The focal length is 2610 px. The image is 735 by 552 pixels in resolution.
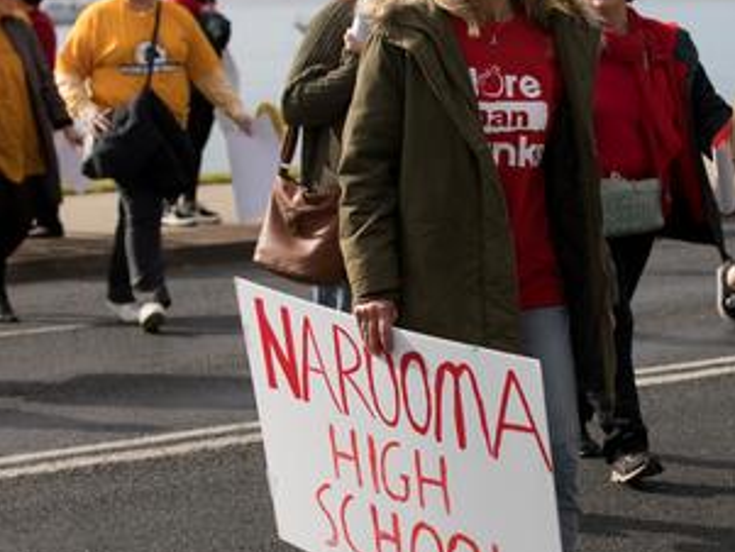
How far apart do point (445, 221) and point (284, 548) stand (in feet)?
6.65

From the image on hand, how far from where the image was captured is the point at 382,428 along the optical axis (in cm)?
564

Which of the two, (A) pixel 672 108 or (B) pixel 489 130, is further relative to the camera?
(A) pixel 672 108

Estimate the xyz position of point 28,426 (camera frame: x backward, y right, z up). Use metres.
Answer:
(-9.40, -1.22, -0.54)

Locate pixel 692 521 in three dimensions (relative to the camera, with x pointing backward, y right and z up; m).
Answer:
(-7.60, 0.95, -0.72)

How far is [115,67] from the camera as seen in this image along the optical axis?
11894 millimetres

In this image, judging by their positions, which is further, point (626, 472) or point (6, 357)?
point (6, 357)

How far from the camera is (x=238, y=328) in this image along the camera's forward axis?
12.0 metres

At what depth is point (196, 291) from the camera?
1342 centimetres

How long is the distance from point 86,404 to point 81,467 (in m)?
1.35

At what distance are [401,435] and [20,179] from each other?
6.93m

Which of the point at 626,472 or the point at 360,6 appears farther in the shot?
the point at 626,472

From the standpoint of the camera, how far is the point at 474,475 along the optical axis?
216 inches

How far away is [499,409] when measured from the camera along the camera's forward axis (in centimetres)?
536

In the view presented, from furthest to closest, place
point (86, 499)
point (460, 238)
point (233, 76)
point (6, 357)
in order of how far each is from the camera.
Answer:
1. point (233, 76)
2. point (6, 357)
3. point (86, 499)
4. point (460, 238)

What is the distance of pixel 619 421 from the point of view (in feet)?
26.7

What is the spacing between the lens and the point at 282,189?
6209mm

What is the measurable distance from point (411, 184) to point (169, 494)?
279cm

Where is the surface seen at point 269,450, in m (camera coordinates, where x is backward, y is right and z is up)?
(-5.99, -0.22, -0.40)

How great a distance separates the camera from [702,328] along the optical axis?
11610mm

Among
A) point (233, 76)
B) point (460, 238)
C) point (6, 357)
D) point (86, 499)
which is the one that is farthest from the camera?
point (233, 76)

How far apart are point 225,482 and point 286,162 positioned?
5.64 ft

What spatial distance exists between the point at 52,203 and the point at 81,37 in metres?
1.12
